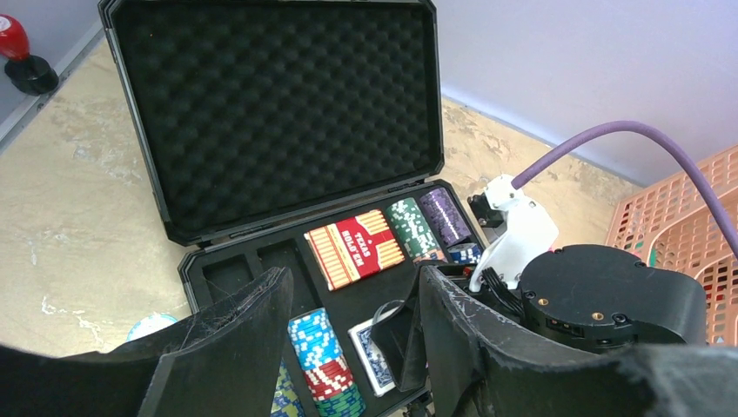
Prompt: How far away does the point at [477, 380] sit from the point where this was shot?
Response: About 6.9 centimetres.

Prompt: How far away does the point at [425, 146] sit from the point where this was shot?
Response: About 49.2 centimetres.

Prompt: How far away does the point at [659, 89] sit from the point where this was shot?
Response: About 60.2 centimetres.

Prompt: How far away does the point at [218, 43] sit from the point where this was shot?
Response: About 33.6 centimetres.

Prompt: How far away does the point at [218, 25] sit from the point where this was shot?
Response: About 33.2 centimetres.

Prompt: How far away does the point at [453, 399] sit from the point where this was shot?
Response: About 8.7 centimetres.

